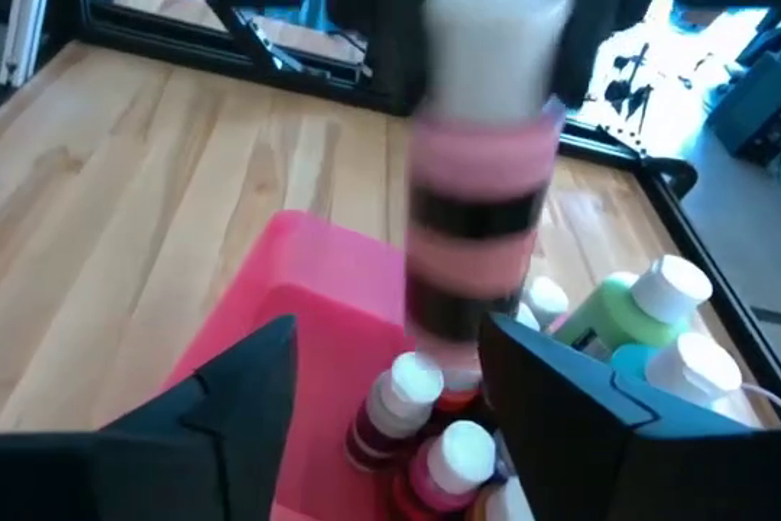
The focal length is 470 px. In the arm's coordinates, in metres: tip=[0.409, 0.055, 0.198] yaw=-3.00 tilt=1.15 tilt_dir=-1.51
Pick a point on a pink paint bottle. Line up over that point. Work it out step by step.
Pink paint bottle: pixel (488, 128)
Going straight down, the gripper lands: below the picture
Error right in the picture ≈ 0.006 m
Error up in the picture ≈ 0.015 m
Picture right, in the arm's axes = (cos(yaw), sin(yaw)) = (cos(-3.00), sin(-3.00)) = (-0.990, -0.141)
Picture up, in the arm's axes = (-sin(yaw), cos(yaw)) = (0.141, -0.990)
Move = error right × picture right + error up × picture up = 0.006 × (-0.990, -0.141) + 0.015 × (0.141, -0.990) = (-0.004, -0.016) m
Goal = tip + move = (0.409, 0.055) + (-0.004, -0.016) = (0.405, 0.039) m
Distance to move = √((-0.004)² + (-0.016)²) = 0.016 m
Lined up before moving (within 0.02 m)? 0.016 < 0.02, so yes
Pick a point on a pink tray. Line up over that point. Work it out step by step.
Pink tray: pixel (320, 274)
Going straight down, the gripper lands: below the picture
Error right in the picture ≈ -0.006 m
Error up in the picture ≈ 0.185 m
Picture right, in the arm's axes = (cos(yaw), sin(yaw)) = (cos(-3.00), sin(-3.00)) = (-0.990, -0.141)
Picture up, in the arm's axes = (-sin(yaw), cos(yaw)) = (0.141, -0.990)
Move = error right × picture right + error up × picture up = -0.006 × (-0.990, -0.141) + 0.185 × (0.141, -0.990) = (0.032, -0.182) m
Goal = tip + move = (0.409, 0.055) + (0.032, -0.182) = (0.441, -0.127) m
Distance to move = √(0.032² + (-0.182)²) = 0.185 m
Lined up before moving (within 0.02 m)? 0.185 ≥ 0.02, so no
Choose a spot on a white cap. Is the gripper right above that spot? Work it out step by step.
White cap: pixel (670, 288)
Going straight down, the gripper lands: below the picture
Error right in the picture ≈ 0.150 m
Error up in the picture ≈ 0.082 m
Picture right, in the arm's axes = (cos(yaw), sin(yaw)) = (cos(-3.00), sin(-3.00)) = (-0.990, -0.141)
Picture up, in the arm's axes = (-sin(yaw), cos(yaw)) = (0.141, -0.990)
Move = error right × picture right + error up × picture up = 0.150 × (-0.990, -0.141) + 0.082 × (0.141, -0.990) = (-0.137, -0.102) m
Goal = tip + move = (0.409, 0.055) + (-0.137, -0.102) = (0.272, -0.047) m
Distance to move = √((-0.137)² + (-0.102)²) = 0.171 m
Lined up (within 0.02 m)? 0.171 ≥ 0.02, so no
